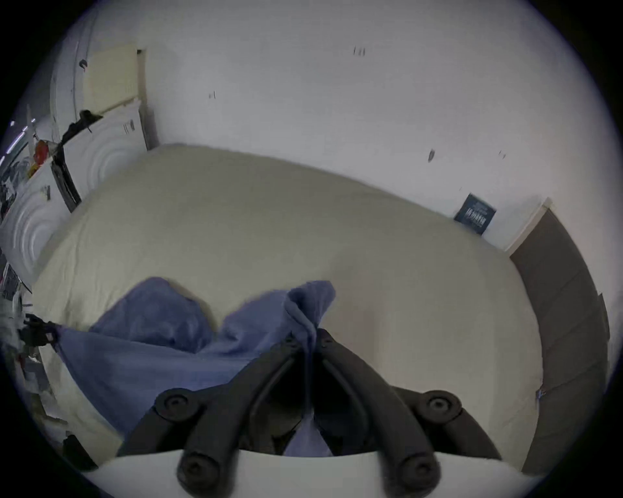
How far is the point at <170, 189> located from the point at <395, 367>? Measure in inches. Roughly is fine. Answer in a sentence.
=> I get 30 in.
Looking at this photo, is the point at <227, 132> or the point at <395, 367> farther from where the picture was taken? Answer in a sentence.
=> The point at <227, 132> is further away.
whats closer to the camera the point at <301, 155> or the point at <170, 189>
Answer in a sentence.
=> The point at <170, 189> is nearer the lens.
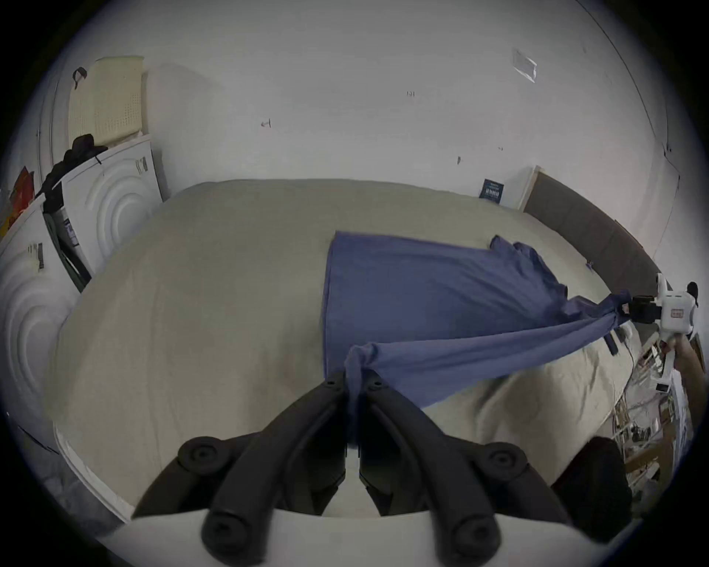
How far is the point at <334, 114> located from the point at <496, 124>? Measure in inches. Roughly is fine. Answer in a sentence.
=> I get 35 in.
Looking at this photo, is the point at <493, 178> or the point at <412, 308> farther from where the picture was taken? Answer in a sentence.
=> The point at <493, 178> is further away.
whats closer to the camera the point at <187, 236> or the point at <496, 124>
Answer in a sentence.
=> The point at <187, 236> is nearer the lens.
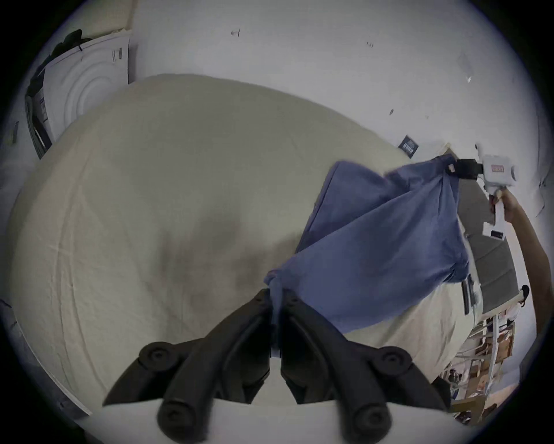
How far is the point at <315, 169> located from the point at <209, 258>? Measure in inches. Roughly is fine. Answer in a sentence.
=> I get 10 in.
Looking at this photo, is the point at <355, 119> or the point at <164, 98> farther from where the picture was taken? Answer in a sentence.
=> The point at <355, 119> is further away.
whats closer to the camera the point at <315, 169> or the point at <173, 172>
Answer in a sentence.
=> The point at <173, 172> is nearer the lens.
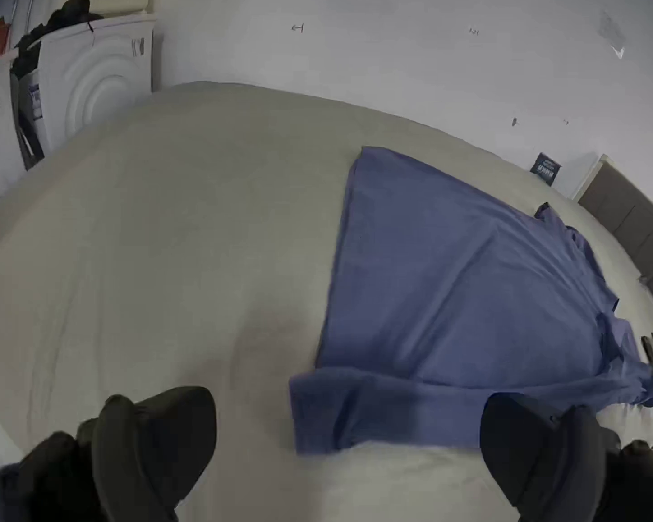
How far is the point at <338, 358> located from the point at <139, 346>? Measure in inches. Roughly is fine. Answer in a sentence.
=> I get 6 in.
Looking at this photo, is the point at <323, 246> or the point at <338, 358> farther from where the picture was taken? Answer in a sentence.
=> The point at <323, 246> is further away.
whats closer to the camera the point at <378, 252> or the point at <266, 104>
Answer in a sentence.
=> The point at <378, 252> is nearer the lens.
